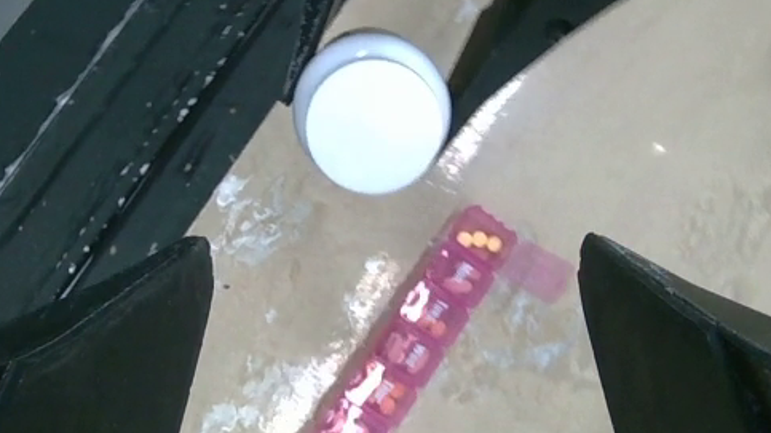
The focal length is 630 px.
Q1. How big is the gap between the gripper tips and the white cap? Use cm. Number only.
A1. 4.3

